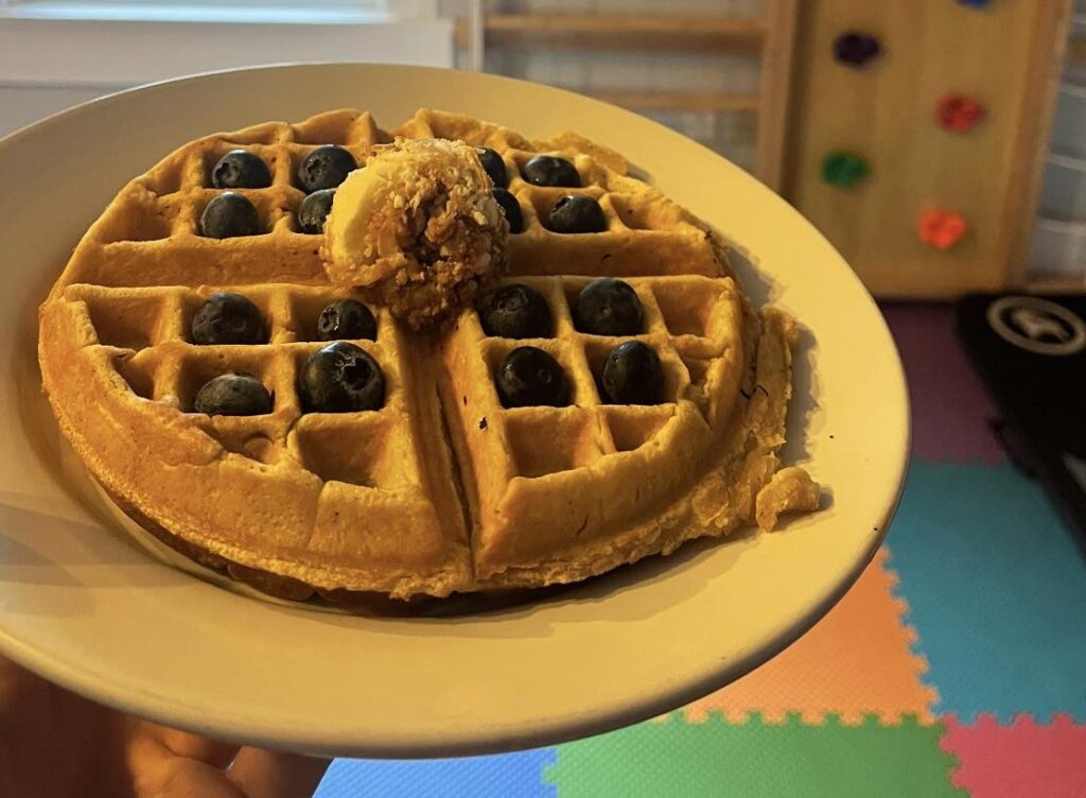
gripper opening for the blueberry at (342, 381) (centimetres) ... 2.0
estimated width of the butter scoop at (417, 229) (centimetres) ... 4.3
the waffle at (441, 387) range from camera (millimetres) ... 413
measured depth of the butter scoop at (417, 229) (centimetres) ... 40.0
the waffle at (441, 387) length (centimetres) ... 17.2
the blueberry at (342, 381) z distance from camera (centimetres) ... 38.9
